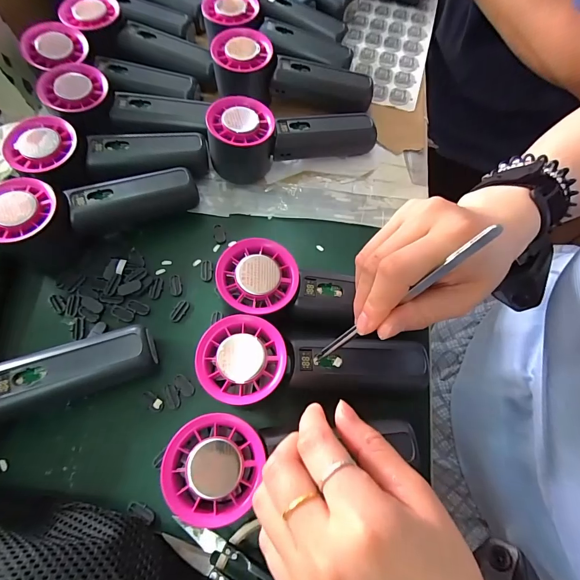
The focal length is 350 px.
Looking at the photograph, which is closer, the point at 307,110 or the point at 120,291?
the point at 120,291

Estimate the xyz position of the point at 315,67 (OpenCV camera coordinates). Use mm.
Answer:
(25, -221, 347)

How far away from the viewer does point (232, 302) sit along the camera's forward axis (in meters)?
0.239

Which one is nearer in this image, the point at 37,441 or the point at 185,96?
the point at 37,441

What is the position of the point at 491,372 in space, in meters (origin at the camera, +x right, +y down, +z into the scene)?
(0.173, 0.071, 0.302)

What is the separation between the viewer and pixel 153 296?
29.3 cm

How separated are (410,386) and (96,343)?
8.78 inches

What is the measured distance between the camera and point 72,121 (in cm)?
30.3

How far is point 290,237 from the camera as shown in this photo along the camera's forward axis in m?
0.320

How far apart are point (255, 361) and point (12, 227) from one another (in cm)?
20.3

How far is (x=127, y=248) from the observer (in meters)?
0.310

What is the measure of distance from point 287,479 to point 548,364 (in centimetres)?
17.6

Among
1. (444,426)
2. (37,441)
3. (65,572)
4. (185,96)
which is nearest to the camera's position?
(65,572)

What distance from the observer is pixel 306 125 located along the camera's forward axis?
12.74 inches

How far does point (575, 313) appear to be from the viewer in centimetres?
21.1

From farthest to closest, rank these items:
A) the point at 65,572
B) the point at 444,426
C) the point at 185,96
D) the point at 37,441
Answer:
1. the point at 185,96
2. the point at 444,426
3. the point at 37,441
4. the point at 65,572

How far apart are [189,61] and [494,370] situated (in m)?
0.413

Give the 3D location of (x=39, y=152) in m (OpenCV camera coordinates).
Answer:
(-0.205, -0.112, 0.286)

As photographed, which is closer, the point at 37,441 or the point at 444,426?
the point at 37,441

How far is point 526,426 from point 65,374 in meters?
0.338

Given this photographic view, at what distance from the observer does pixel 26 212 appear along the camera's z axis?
0.849 feet

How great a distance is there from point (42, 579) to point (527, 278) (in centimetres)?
33.9

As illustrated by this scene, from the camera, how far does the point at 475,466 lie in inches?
11.23
